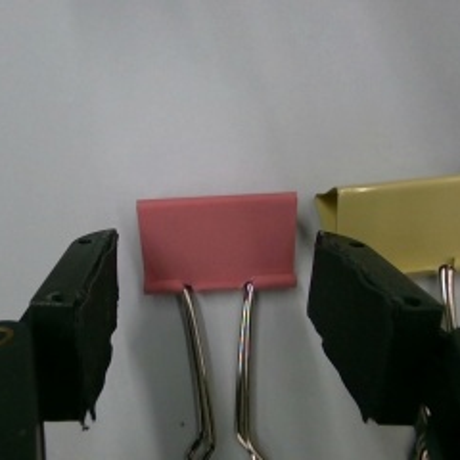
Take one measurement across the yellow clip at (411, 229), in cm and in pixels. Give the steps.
Real span ≈ 2.3 cm
Opposite edges: (406, 180), (416, 273)
Apparent span = √((416 − 406)² + (273 − 180)²) = 94 px
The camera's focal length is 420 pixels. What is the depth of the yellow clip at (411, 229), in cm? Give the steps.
Depth = focal length × real span / apparent span = 420 × 2.3 / 94 = 10.3 cm
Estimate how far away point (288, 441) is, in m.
0.108
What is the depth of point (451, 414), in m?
0.060
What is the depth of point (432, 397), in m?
0.065
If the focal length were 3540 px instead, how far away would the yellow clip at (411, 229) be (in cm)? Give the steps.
Depth = focal length × real span / apparent span = 3540 × 2.3 / 94 = 86.6 cm
